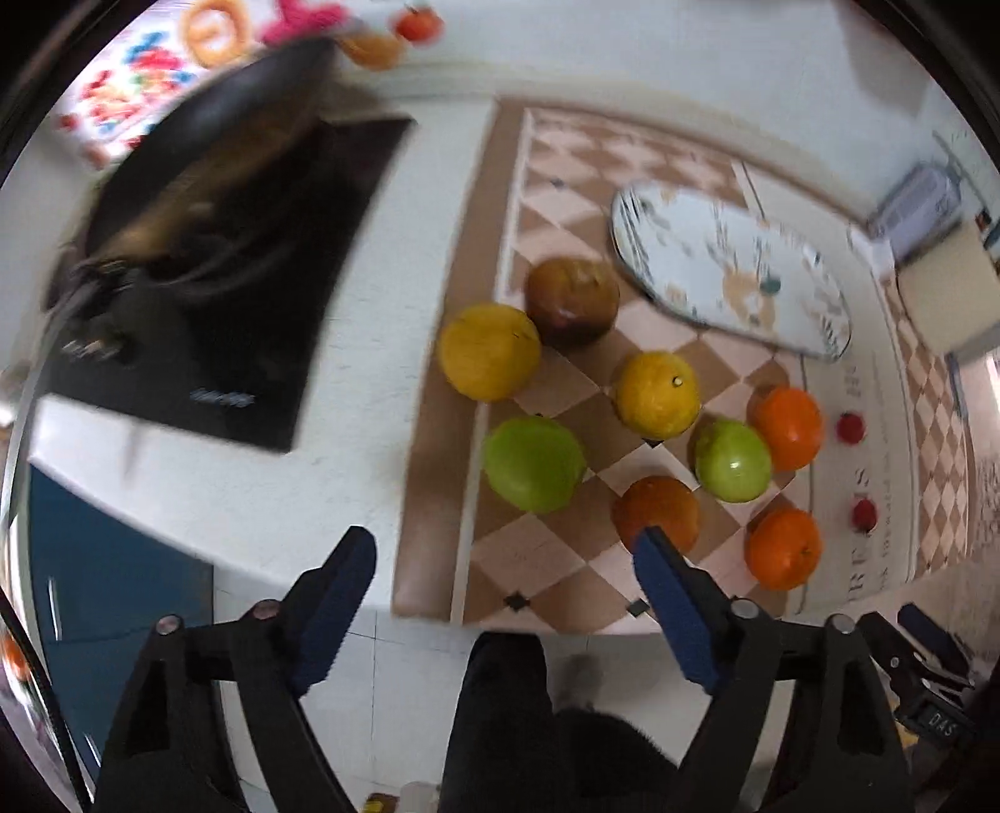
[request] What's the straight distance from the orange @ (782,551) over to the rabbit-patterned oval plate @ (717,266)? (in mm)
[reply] 249 mm
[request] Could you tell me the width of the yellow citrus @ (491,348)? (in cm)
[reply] 6.0 cm
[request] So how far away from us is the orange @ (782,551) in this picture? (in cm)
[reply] 20.6 cm
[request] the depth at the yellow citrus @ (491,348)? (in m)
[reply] 0.209 m
